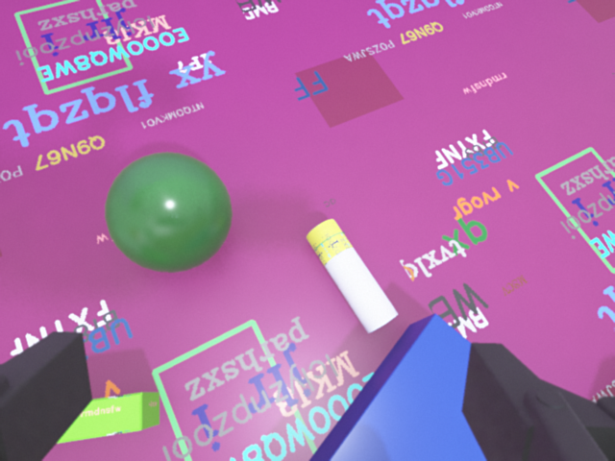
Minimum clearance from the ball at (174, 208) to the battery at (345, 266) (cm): 5
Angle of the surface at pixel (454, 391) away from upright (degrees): 90
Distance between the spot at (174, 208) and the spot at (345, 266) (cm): 10
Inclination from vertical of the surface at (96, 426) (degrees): 90
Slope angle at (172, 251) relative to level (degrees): 62
